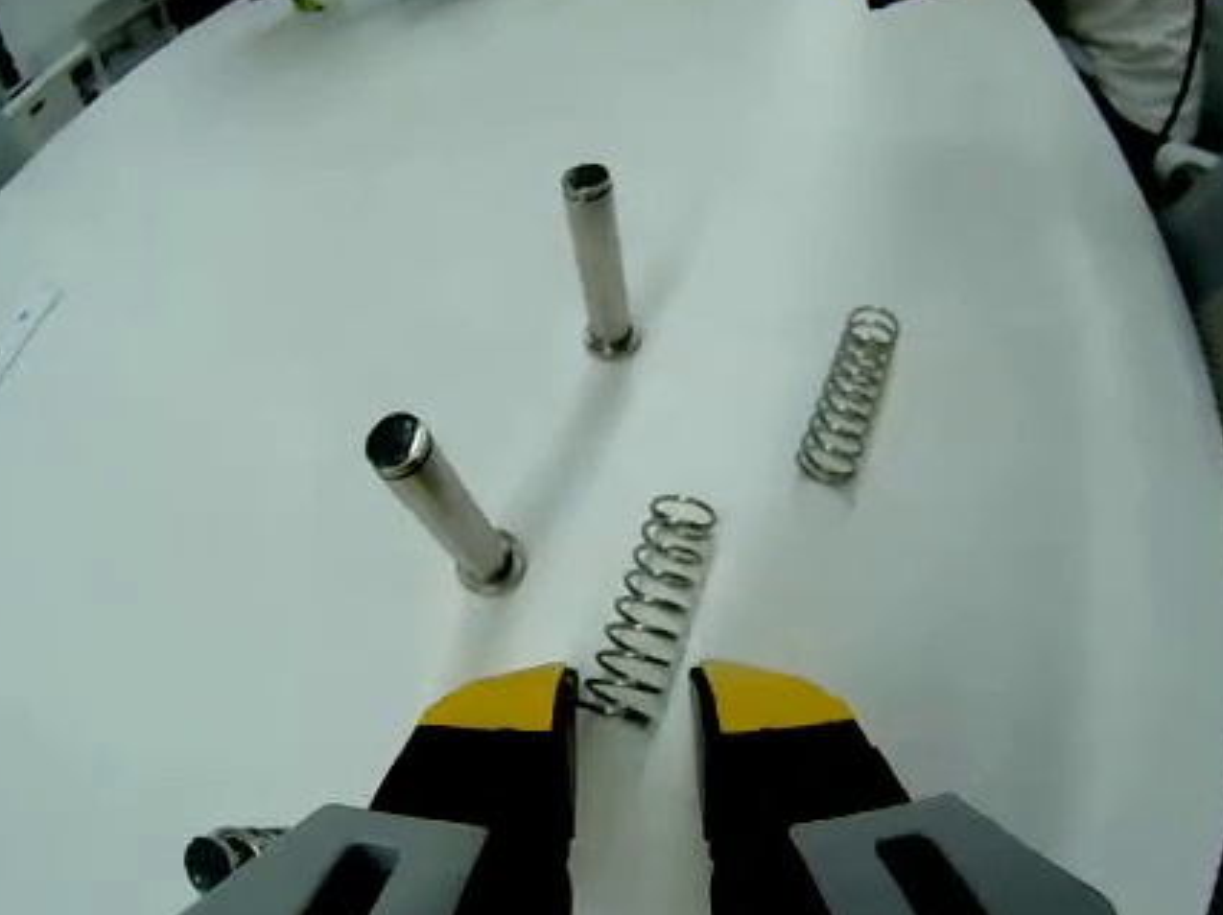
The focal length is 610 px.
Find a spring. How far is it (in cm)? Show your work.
Position in the image: (654, 597)
Endpoints: (620, 594), (692, 624)
Span in the image = sqrt((692 - 620)^2 + (624 - 594)^2) = 78 px
True span: about 1.8 cm
Distance = focal length * true span / span in the image = 610 * 1.8 / 78 = 14.1 cm
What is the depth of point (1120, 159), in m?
0.23
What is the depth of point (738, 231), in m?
0.21
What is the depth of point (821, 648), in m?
0.12
